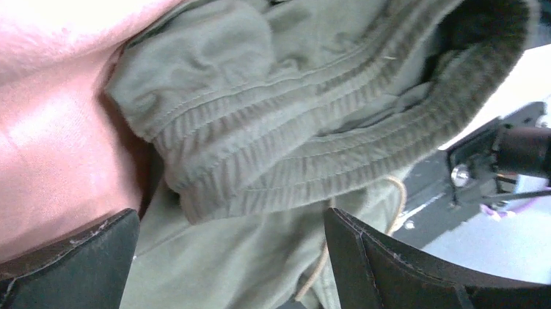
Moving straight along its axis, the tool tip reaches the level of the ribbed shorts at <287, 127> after 72mm.
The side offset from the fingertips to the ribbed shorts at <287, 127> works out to 32mm right.
